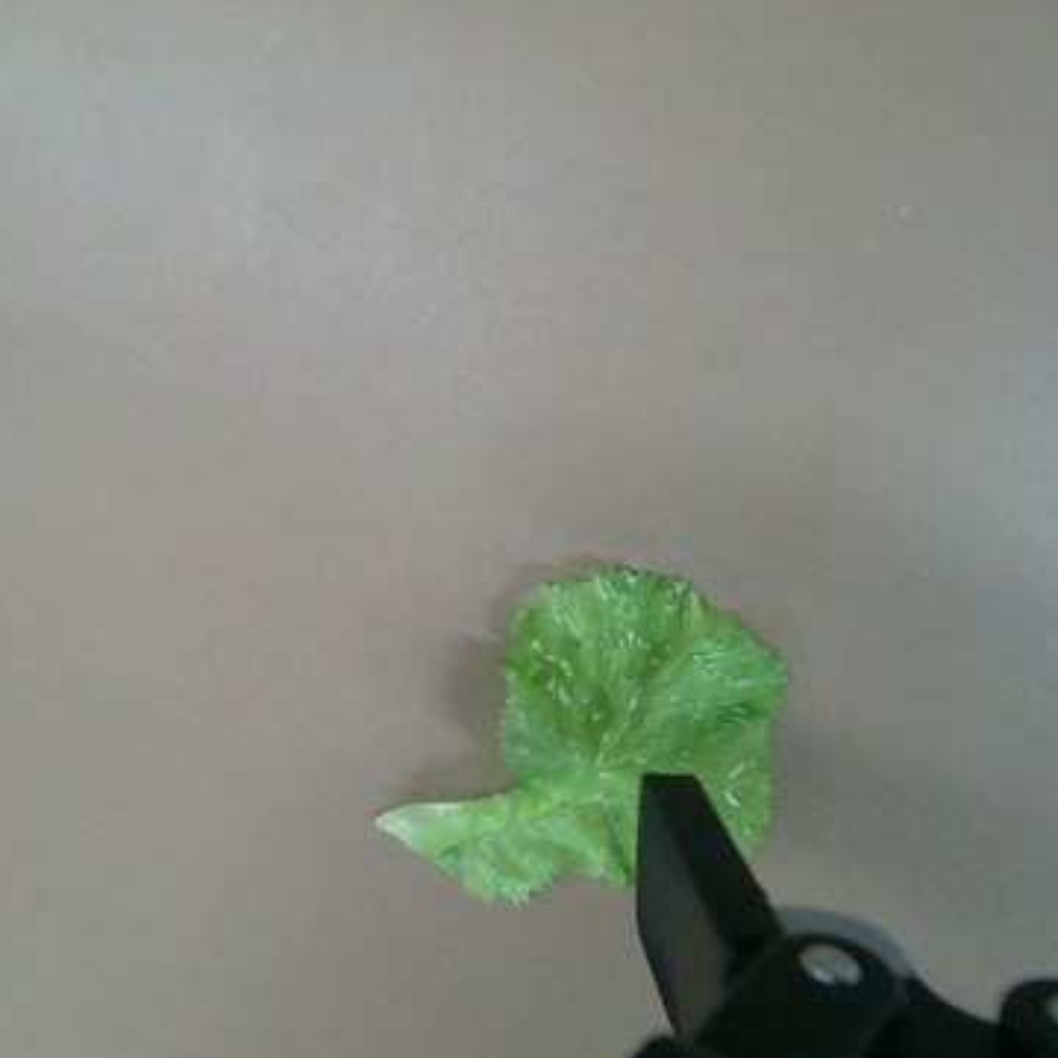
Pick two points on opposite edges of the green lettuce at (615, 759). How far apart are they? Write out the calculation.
True size ≈ 14.3 cm
Edges: (522, 901), (714, 609)
Size in pixels = √((714 - 522)² + (901 - 609)²) = 349 px
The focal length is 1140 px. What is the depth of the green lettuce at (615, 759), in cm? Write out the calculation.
Depth = focal length × true size / size in pixels = 1140 × 14.3 / 349 = 46.7 cm
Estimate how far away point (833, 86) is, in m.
0.43
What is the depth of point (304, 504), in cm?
46.9
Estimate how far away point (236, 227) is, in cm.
46.7
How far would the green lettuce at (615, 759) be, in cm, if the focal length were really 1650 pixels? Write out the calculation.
Depth = focal length × true size / size in pixels = 1650 × 14.3 / 349 = 67.6 cm
